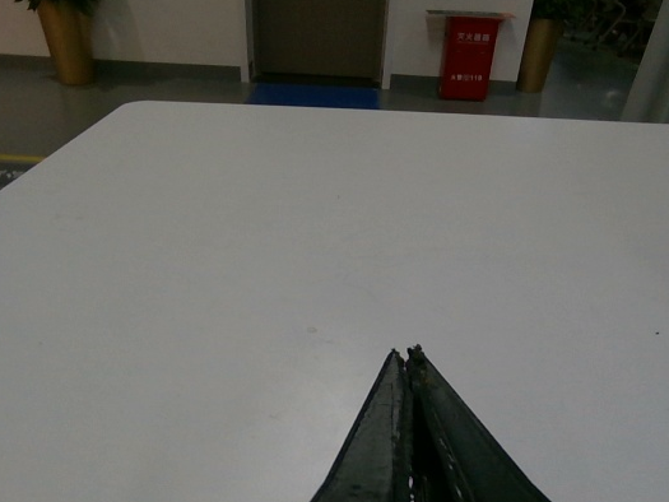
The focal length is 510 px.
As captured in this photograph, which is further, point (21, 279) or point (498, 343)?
point (21, 279)

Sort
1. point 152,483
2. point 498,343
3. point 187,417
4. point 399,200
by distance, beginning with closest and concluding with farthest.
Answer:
point 152,483 → point 187,417 → point 498,343 → point 399,200

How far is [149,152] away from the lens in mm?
527

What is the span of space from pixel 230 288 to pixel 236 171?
19.6 cm

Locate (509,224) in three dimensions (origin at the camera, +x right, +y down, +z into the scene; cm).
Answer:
(13.9, -2.1, 40.1)

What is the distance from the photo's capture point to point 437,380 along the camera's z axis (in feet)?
0.290

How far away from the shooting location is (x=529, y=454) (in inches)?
8.38

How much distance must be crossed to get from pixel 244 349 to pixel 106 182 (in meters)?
0.268

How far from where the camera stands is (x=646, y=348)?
274 millimetres

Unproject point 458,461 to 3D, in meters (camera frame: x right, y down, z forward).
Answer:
(0.017, 0.029, 0.069)

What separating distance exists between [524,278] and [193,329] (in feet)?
0.693

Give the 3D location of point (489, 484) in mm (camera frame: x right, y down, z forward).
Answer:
(20, 31, 65)

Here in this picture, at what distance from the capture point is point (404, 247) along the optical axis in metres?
0.363

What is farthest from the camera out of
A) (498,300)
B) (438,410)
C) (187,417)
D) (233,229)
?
(233,229)

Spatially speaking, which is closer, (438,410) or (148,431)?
(438,410)

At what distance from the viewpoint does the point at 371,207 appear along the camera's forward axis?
1.383 ft

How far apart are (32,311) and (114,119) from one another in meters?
0.391

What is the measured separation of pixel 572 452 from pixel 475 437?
0.173 m

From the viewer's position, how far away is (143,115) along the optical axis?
641 millimetres

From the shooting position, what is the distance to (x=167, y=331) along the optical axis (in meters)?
0.279

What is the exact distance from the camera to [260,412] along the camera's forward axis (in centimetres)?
22.9

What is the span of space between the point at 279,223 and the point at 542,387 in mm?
224

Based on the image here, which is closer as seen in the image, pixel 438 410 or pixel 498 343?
pixel 438 410
